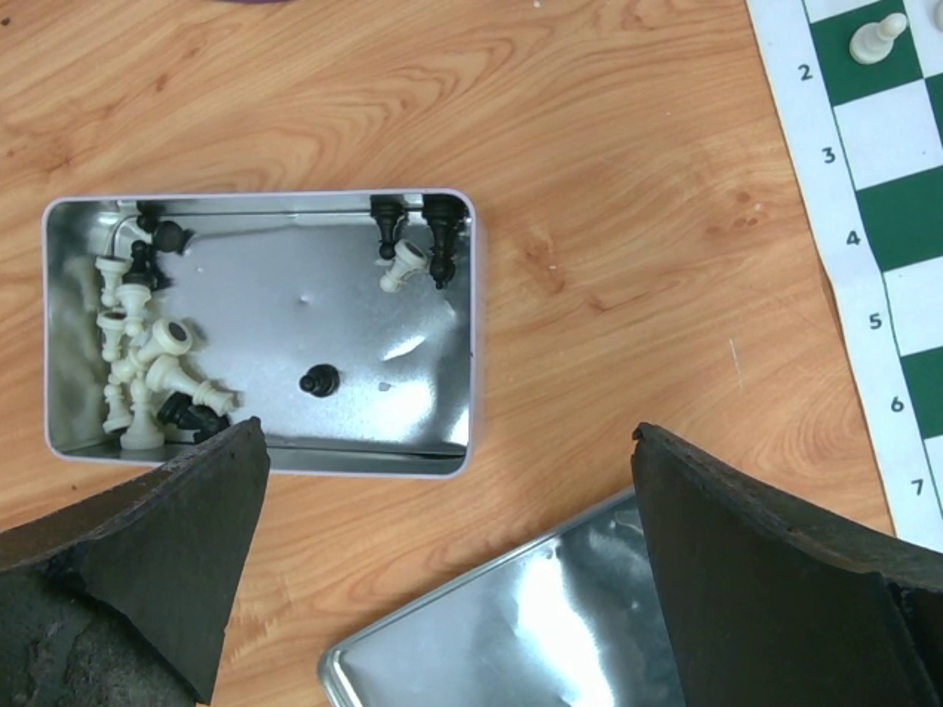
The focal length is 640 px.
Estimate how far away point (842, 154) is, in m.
0.272
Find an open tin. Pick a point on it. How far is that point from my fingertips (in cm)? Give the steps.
Where the fingertips would meet: pixel (448, 437), depth ≈ 14.9 cm
Open tin: pixel (475, 341), depth ≈ 25.0 cm
Forward = object depth - fingertip depth = 25.0 - 14.9 = 10.1 cm
Right of the fingertips ≈ 0.9 cm
Down from the fingertips ≈ -2.5 cm
Straight-line distance = sqrt(forward^2 + right^2 + down^2) = sqrt(10.1^2 + 0.9^2 + (-2.5)^2) = 10.4 cm
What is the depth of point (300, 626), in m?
0.320
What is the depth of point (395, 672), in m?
0.313
